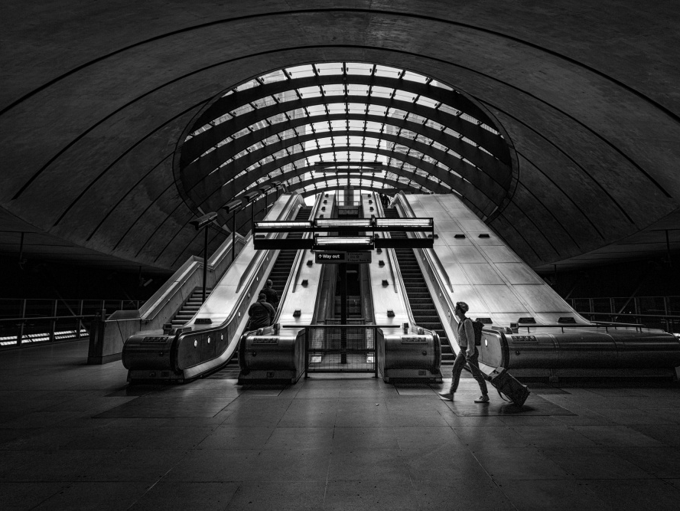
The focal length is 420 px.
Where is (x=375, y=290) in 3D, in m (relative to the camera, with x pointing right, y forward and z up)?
(1.16, 13.67, -1.15)

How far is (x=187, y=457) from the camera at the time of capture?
4.26m

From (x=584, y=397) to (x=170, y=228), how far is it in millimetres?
22926

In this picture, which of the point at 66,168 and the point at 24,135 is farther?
the point at 66,168

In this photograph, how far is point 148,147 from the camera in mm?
16067

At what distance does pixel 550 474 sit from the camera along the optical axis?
12.1 feet

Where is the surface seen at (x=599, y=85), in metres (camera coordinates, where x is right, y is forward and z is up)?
(5.67, 8.94, 3.71)

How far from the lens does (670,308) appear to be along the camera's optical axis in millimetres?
14121

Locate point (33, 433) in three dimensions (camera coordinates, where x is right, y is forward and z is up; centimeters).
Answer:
(-363, 512, -210)

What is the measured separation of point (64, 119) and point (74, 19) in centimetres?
416

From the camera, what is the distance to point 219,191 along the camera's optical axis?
33.0 m

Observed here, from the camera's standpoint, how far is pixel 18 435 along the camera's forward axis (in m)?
5.02

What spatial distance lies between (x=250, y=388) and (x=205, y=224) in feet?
22.3

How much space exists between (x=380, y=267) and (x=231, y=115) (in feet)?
51.9

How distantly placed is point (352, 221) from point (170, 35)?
556cm

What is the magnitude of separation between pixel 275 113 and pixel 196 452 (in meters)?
25.4

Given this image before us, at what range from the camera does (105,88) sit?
34.0ft

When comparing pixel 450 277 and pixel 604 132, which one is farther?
pixel 450 277

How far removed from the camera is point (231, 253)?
71.8 ft

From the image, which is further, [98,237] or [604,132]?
[98,237]

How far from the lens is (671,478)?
3.55m

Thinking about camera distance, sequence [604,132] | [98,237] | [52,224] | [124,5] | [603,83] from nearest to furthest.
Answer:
[124,5], [603,83], [604,132], [52,224], [98,237]

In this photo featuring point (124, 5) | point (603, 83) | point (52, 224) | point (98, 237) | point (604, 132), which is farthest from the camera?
point (98, 237)
